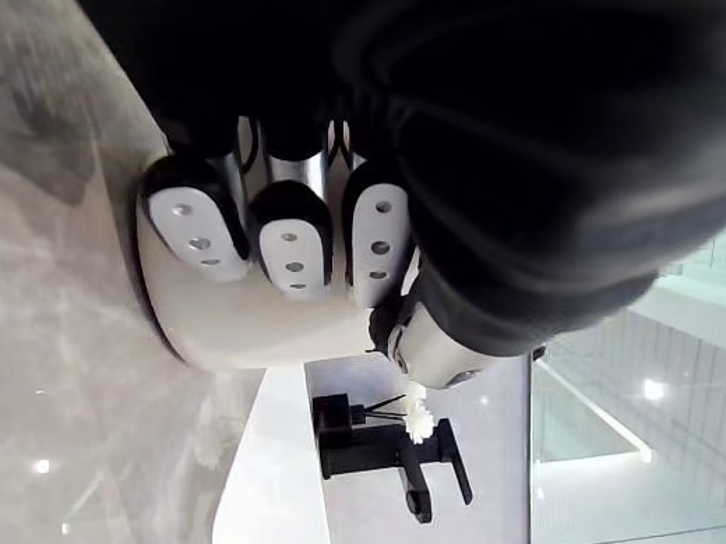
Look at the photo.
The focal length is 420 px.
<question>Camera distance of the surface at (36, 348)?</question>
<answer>8.8 centimetres</answer>
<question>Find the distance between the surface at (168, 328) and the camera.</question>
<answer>14.0 centimetres</answer>
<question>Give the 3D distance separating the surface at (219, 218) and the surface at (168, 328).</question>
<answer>5.7 centimetres</answer>
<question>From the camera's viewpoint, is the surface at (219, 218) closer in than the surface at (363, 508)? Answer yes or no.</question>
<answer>Yes</answer>
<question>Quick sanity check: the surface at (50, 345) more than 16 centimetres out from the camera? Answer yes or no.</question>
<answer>No</answer>
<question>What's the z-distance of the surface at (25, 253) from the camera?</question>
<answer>9.0 centimetres</answer>
